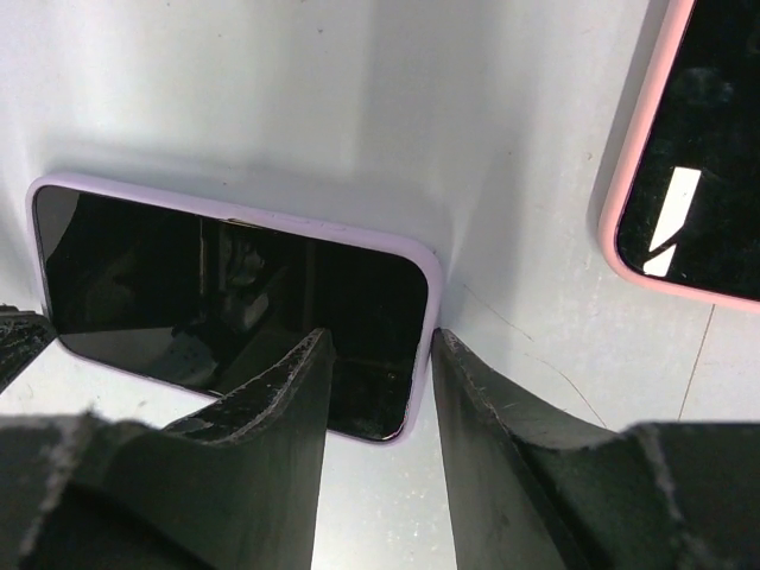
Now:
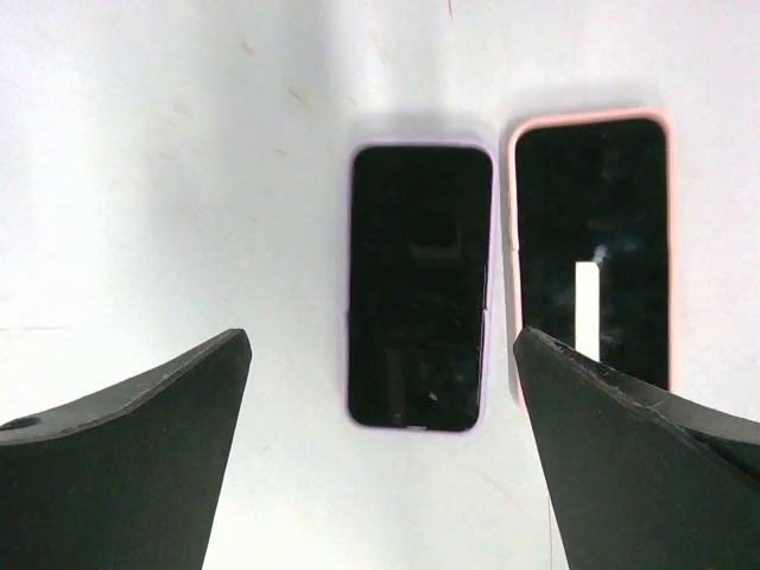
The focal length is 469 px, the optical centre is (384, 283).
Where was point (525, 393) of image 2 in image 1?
on the gripper
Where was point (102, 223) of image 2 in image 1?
out of view
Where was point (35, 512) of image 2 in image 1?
on the gripper
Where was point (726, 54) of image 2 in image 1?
out of view
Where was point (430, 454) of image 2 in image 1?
[484, 328]
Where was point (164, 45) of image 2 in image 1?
out of view
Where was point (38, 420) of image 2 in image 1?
on the gripper
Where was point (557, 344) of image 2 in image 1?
on the gripper
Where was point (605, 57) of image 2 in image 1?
out of view
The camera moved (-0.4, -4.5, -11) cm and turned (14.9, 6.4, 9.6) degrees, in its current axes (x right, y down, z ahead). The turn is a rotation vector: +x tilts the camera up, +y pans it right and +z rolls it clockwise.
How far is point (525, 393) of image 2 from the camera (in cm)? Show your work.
In image 1: it moves with the camera, so can't triangulate
Depth by eye ≈ 14.3 cm
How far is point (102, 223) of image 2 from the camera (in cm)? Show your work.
In image 1: out of view, so can't triangulate
Depth by eye ≈ 26.9 cm
